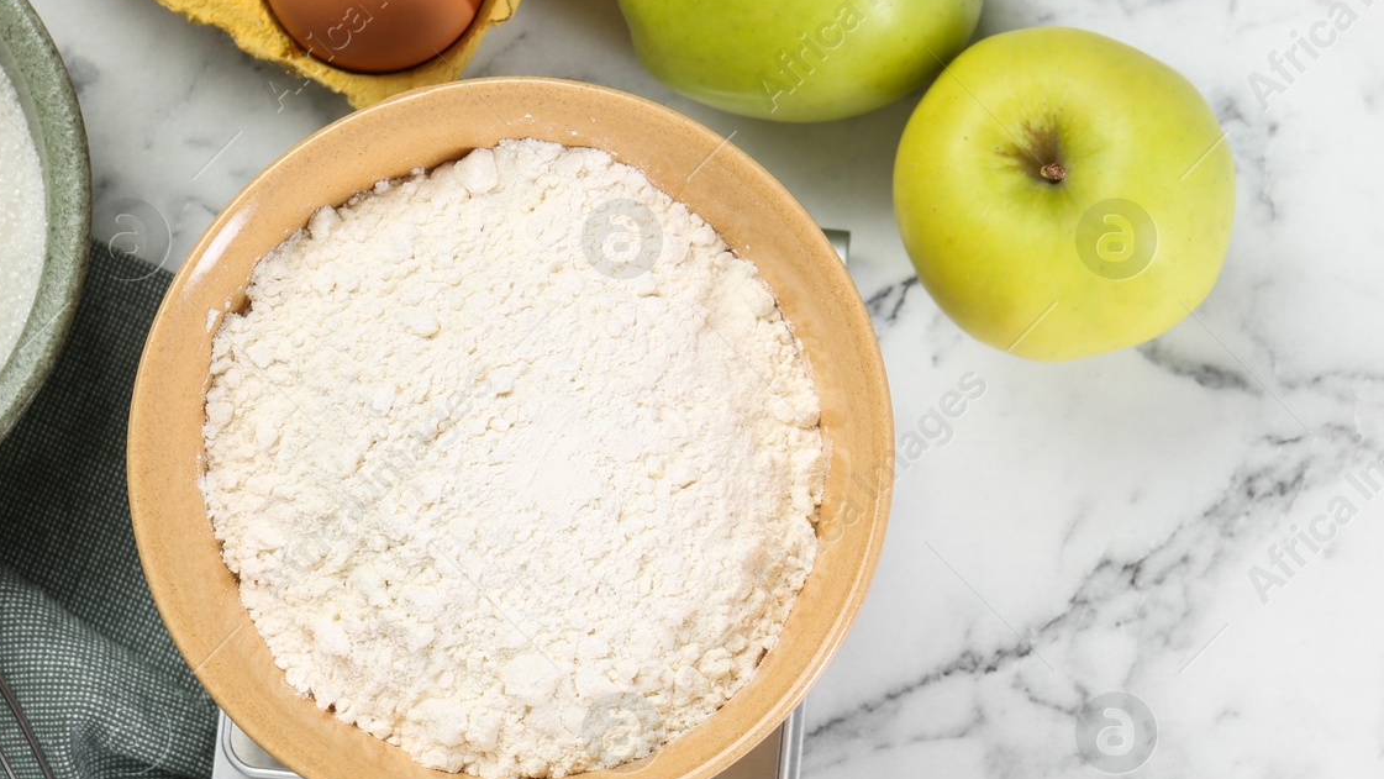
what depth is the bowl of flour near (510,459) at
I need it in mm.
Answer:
356
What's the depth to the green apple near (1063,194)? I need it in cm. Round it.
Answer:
39
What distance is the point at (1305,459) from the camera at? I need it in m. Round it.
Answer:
0.45
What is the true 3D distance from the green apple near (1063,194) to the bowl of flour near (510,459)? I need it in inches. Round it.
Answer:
5
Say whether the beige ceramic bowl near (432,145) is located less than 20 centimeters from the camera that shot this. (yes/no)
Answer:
no
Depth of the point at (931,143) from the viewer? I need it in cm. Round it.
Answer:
40
